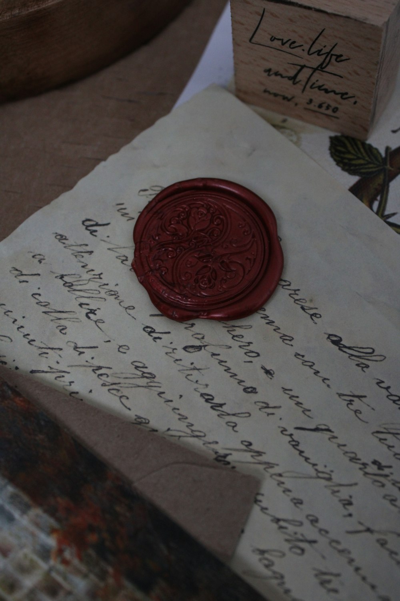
Estimate the camera's range to the point at (x=245, y=32). Answer: 166 millimetres or so.
Estimate the camera's range to the red wax seal at (x=207, y=250). Answer: 163 millimetres or so.
Estimate the camera's range to the point at (x=385, y=422). Answer: 154 millimetres or so.
Estimate the camera's range to the point at (x=245, y=58). Answer: 172 millimetres or so.
Estimate the camera's range to the point at (x=212, y=233). Answer: 164 millimetres or so.
Between the point at (x=212, y=233) and the red wax seal at (x=207, y=250), how far is it? Answer: About 4 millimetres, straight-line.
